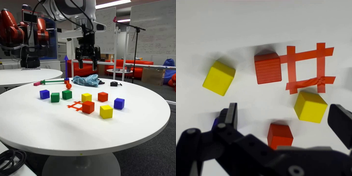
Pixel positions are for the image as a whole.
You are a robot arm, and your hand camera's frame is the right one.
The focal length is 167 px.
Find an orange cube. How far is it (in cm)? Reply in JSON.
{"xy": [269, 71], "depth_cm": 32.6}
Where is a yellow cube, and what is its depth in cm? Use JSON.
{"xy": [219, 79], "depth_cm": 33.5}
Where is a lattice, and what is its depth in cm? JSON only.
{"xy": [292, 67], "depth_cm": 37.6}
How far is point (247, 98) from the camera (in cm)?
40.6
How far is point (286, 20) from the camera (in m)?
0.339
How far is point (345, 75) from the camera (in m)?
0.383
